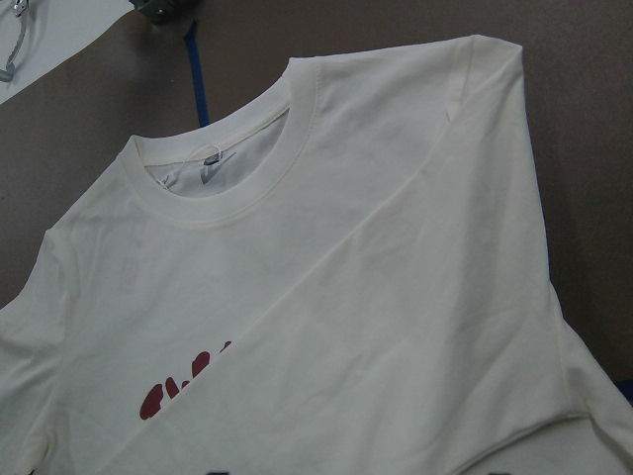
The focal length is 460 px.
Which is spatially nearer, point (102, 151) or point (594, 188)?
point (594, 188)

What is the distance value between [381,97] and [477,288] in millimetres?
145

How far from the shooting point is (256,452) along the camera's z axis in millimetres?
315

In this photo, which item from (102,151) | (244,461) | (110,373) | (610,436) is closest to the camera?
(610,436)

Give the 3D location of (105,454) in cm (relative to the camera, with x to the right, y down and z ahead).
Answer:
(-17.5, 18.1, 37.7)

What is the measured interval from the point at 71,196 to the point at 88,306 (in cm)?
11.2

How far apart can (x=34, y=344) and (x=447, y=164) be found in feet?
1.34

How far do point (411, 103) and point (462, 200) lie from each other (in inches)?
3.00

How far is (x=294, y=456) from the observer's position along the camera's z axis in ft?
0.99

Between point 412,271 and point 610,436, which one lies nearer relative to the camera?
point 610,436

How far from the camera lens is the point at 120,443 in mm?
371

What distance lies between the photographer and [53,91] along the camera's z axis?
18.94 inches

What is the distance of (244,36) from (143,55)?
0.372ft

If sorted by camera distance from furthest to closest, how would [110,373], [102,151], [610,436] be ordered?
[102,151]
[110,373]
[610,436]

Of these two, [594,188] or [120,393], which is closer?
[594,188]

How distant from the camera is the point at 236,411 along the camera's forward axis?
0.33 meters

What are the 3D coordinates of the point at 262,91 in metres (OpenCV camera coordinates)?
(-0.044, -0.115, 0.365)

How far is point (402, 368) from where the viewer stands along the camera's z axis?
0.28 m

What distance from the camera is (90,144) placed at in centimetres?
44.4

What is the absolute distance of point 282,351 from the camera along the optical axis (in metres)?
0.32

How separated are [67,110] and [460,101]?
0.39 m

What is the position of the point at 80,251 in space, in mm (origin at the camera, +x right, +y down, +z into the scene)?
(-221, 15, 427)

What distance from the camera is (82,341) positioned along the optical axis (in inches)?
16.02
